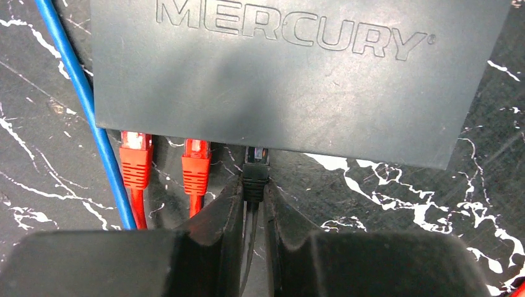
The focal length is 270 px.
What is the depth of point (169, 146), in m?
0.142
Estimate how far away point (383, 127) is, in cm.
11.4
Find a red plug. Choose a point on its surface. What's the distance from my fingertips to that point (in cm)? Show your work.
Where the fingertips would meet: pixel (253, 183), depth ≈ 14.9 cm
Red plug: pixel (197, 156), depth ≈ 12.4 cm
Forward = object depth - fingertip depth = 12.4 - 14.9 = -2.5 cm
Right of the fingertips ≈ -2.5 cm
Down from the fingertips ≈ -1.5 cm
Straight-line distance = √(forward² + right² + down²) = √((-2.5)² + (-2.5)² + (-1.5)²) = 3.8 cm
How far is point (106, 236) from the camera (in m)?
0.034
